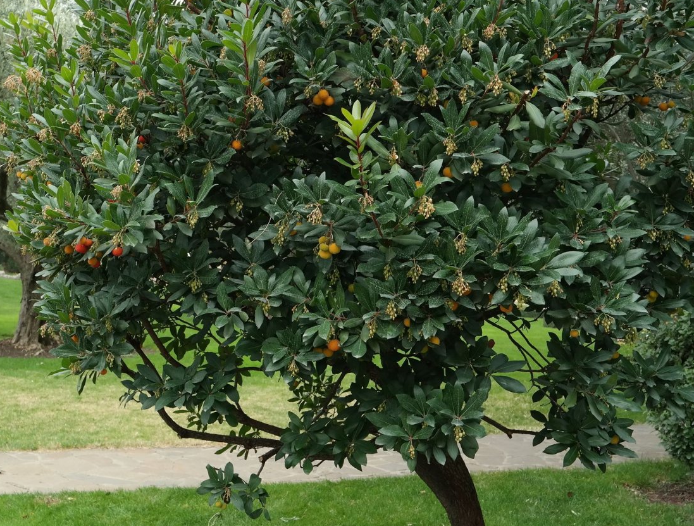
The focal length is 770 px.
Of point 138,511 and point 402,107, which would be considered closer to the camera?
point 402,107

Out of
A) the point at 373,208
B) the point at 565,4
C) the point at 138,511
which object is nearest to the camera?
the point at 373,208

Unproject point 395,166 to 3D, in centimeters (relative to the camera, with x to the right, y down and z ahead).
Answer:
(16, -32, 254)

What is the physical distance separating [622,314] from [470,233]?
1.96ft

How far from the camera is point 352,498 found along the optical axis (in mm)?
7210

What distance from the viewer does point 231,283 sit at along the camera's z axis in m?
3.04

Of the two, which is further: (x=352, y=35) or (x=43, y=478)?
(x=43, y=478)

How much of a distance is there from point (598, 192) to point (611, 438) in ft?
3.36

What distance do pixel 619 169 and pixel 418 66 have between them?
369cm

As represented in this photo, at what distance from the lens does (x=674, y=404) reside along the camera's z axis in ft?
10.7

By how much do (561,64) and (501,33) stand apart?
10.5 inches

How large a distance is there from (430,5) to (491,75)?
1.46ft

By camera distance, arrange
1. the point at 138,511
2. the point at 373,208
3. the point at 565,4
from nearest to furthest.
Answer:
the point at 373,208 < the point at 565,4 < the point at 138,511

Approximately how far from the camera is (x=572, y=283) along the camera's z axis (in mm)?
2865

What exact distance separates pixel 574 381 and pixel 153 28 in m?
2.47

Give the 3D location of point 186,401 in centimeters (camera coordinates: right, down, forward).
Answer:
(-66, 57, 317)

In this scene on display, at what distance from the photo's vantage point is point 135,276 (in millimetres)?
3127

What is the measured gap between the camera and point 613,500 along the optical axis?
708 cm

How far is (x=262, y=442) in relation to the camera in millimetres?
3908

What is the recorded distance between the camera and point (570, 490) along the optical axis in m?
7.38

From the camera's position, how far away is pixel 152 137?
3.22 m

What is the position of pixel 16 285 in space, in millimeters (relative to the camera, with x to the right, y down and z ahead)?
(-12518, 861, 29514)

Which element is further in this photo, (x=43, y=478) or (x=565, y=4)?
(x=43, y=478)
